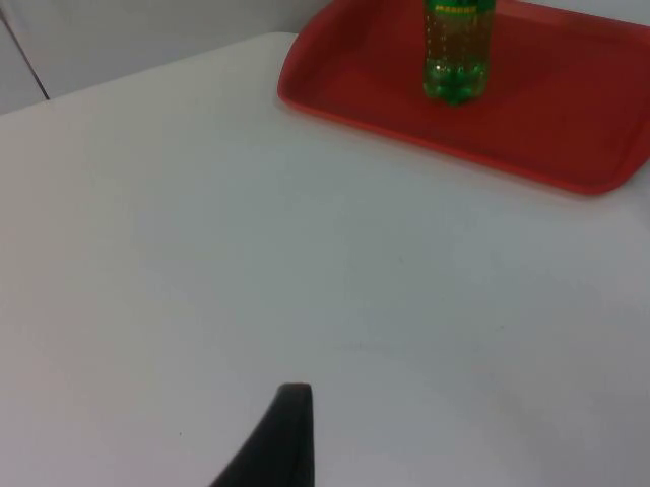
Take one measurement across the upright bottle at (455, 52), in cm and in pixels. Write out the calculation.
Actual size ≈ 5.9 cm
Edge pixels: (425, 52), (489, 52)
Apparent size = 489 - 425 = 64 px
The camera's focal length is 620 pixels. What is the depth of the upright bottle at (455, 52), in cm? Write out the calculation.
Distance from the camera = focal length × actual size / apparent size = 620 × 5.9 / 64 = 57.2 cm
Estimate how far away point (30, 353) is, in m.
0.483
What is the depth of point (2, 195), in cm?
60.6
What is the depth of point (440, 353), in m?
0.446
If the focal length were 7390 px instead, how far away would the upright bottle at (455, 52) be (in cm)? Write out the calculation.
Distance from the camera = focal length × actual size / apparent size = 7390 × 5.9 / 64 = 681.3 cm
